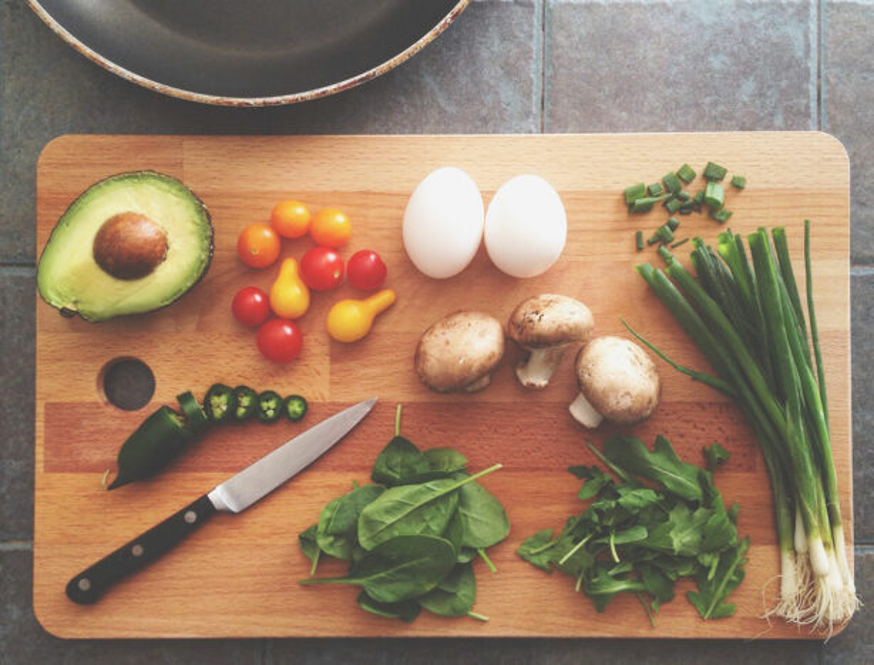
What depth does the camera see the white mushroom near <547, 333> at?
0.558 meters
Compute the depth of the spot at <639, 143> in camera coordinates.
0.595 meters
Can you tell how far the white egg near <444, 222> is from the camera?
0.556 meters
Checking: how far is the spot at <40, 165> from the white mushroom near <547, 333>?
0.289 meters
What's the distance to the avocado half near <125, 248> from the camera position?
0.535 meters
